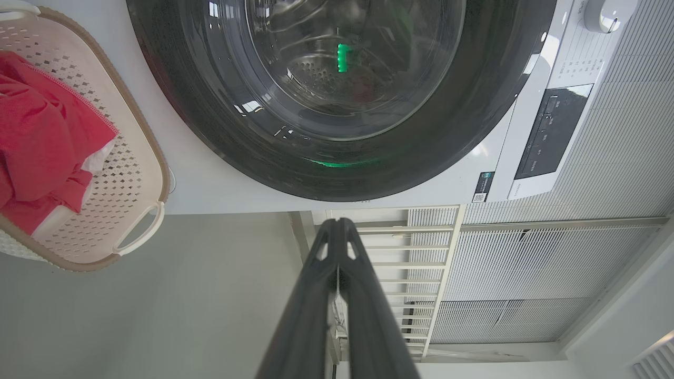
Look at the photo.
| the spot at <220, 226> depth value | 823 millimeters |
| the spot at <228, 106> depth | 345 millimeters |
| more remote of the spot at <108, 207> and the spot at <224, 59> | the spot at <108, 207> |
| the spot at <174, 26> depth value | 289 millimeters |
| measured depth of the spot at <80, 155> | 316 millimeters |
